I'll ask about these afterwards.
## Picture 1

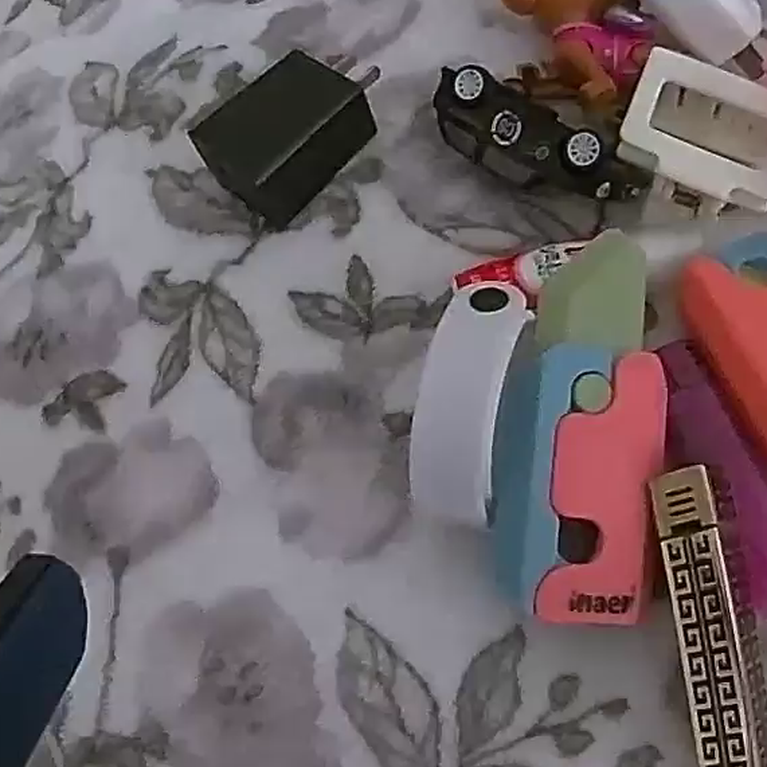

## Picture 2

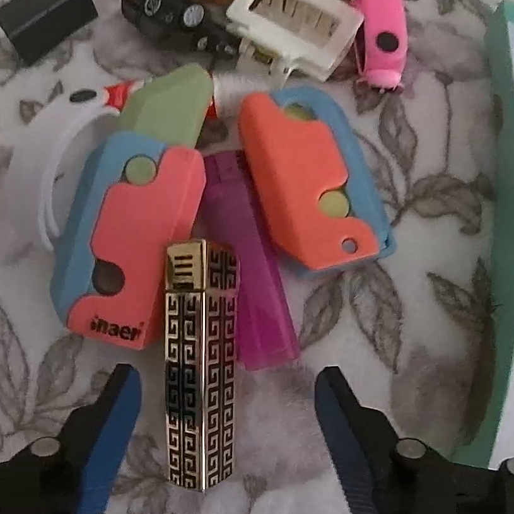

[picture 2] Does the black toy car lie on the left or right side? Left
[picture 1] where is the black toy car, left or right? Right
